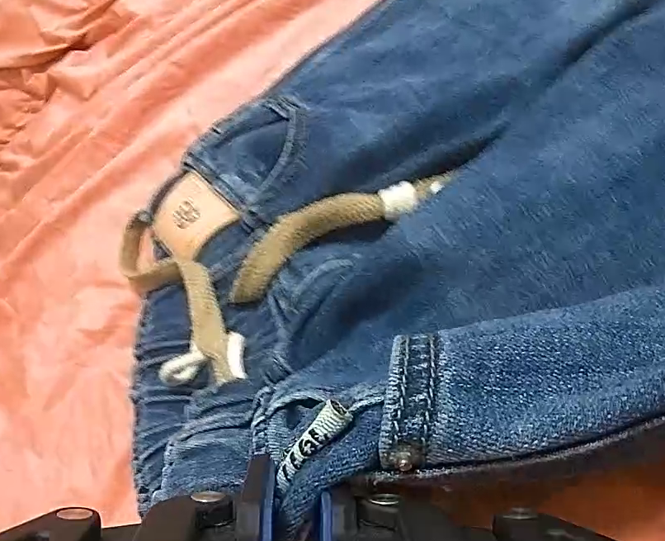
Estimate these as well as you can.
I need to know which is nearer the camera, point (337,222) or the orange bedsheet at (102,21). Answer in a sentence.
Between the orange bedsheet at (102,21) and point (337,222), the nearer to the camera turns out to be point (337,222).
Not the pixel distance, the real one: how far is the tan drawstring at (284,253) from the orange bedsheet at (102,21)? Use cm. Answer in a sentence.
The direct distance between the tan drawstring at (284,253) and the orange bedsheet at (102,21) works out to 65 centimeters.
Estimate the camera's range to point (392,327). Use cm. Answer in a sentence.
The z-distance from the camera to point (392,327) is 22 centimeters.
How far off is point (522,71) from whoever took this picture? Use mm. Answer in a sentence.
Point (522,71) sits 282 millimeters from the camera.
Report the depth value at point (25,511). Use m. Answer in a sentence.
The range from the camera to point (25,511) is 0.32 meters.
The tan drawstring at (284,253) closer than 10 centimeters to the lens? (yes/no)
No
